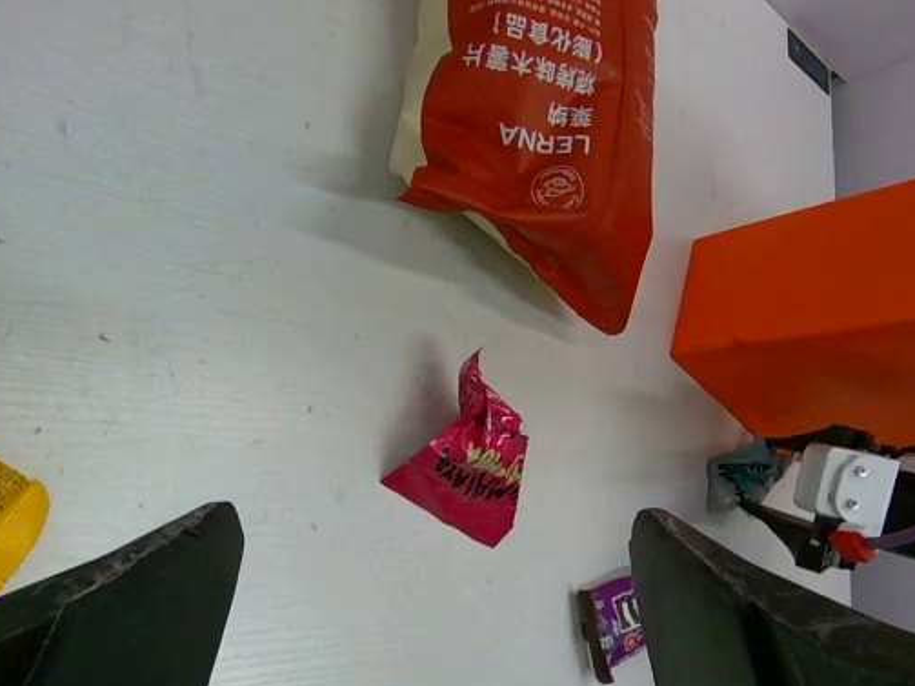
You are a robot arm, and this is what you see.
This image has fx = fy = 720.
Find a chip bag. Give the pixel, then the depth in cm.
535,137, 34.7 cm
